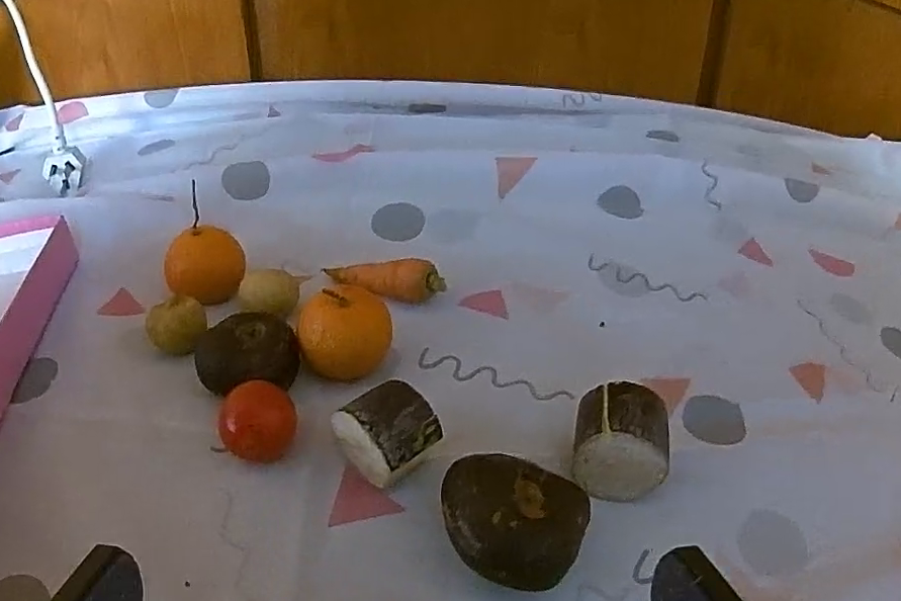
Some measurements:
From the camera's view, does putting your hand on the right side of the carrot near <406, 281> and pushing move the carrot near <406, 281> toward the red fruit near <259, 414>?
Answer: yes
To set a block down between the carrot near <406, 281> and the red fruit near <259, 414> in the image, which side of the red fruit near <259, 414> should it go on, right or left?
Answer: right
